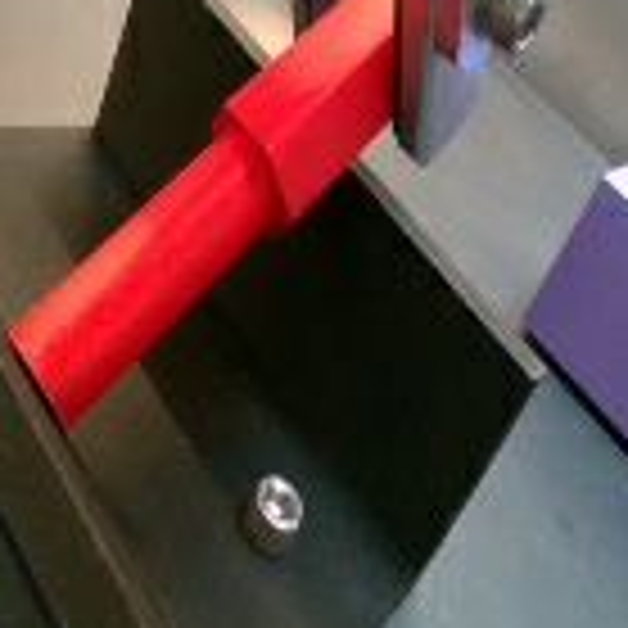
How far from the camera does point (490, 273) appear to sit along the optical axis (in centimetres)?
27.7

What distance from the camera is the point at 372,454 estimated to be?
0.482ft

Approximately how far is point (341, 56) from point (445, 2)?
2.3cm

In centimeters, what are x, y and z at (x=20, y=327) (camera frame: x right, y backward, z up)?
(-4.8, -11.9, -0.1)

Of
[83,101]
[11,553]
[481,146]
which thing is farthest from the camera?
[481,146]

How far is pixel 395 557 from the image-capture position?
0.146 m

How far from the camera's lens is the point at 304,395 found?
0.509 ft

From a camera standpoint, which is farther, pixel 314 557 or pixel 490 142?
pixel 490 142

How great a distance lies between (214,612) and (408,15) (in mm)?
81

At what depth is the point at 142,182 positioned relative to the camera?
0.179m

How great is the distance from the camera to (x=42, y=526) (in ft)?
0.258

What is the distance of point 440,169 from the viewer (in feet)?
1.060

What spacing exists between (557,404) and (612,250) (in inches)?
1.69

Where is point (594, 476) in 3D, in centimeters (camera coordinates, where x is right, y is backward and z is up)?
(8.8, -22.1, -3.8)

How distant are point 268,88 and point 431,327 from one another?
0.151ft

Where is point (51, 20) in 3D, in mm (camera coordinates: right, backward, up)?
(-85, -227, 72)

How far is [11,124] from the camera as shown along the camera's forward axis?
0.601ft

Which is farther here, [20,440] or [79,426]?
[79,426]

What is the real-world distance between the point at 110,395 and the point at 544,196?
0.978 feet

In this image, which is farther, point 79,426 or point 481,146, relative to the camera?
point 481,146

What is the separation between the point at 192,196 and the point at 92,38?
13.2 centimetres

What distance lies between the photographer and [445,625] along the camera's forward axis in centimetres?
15.2

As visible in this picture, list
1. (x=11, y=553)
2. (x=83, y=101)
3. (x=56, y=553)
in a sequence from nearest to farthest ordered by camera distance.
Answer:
1. (x=56, y=553)
2. (x=11, y=553)
3. (x=83, y=101)
